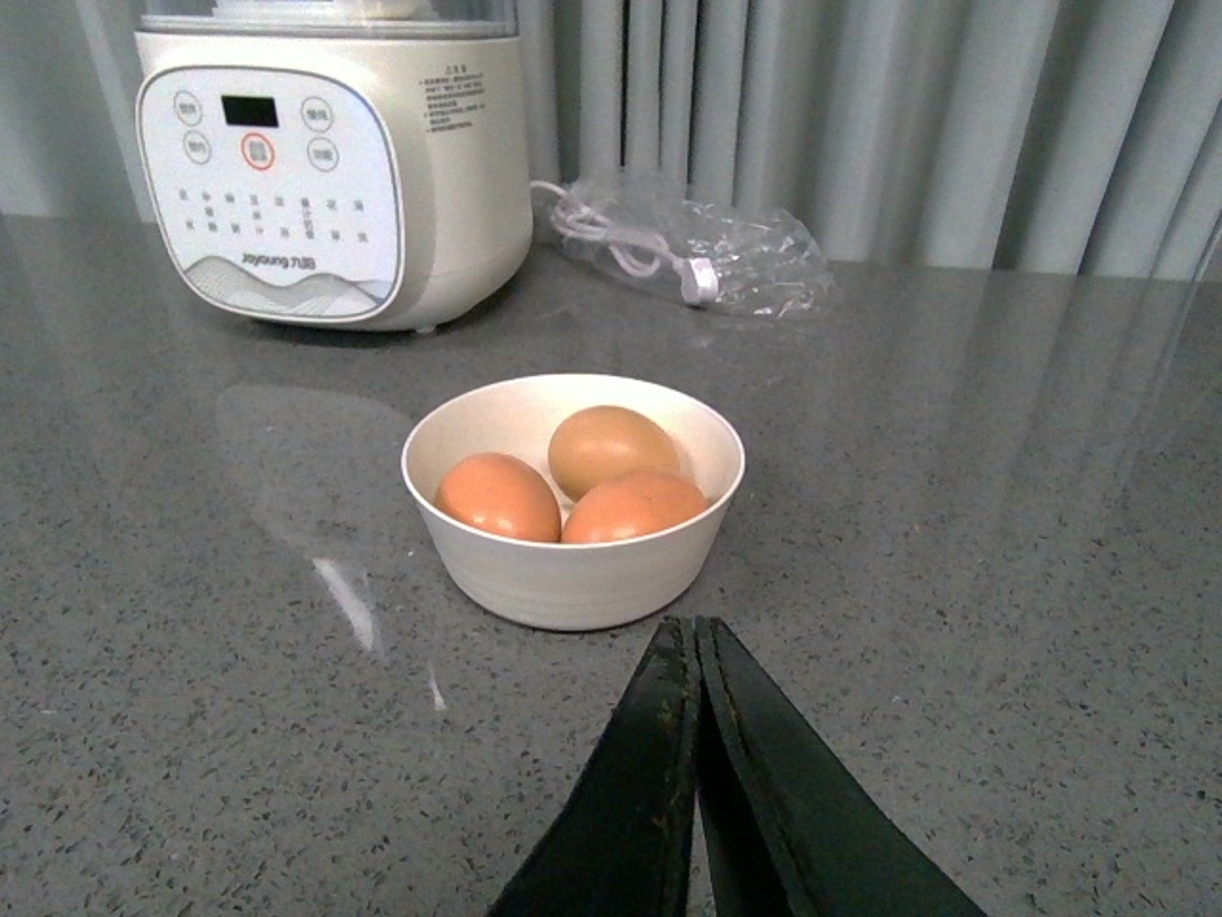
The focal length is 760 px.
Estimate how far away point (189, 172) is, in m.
0.41
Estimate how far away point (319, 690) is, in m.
0.23
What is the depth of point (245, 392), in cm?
40.9
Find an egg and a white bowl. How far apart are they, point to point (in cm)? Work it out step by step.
Egg: at (489, 491), depth ≈ 25.4 cm
White bowl: at (558, 587), depth ≈ 23.3 cm
Gap across the image ≈ 3.8 cm
Depth gap = 25.4 - 23.3 = 2.1 cm
Distance = √(gap across the image² + depth gap²) = √(3.8² + 2.1²) = 4.3 cm
